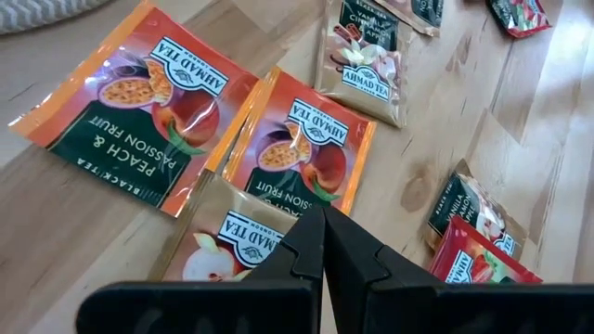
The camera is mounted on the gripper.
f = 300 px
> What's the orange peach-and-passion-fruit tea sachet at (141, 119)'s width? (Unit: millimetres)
That'd be about 65 millimetres.
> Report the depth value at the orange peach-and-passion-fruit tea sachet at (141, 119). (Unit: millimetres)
I'd estimate 119 millimetres.
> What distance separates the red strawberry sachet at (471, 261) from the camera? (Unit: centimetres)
I'd estimate 17.1 centimetres.
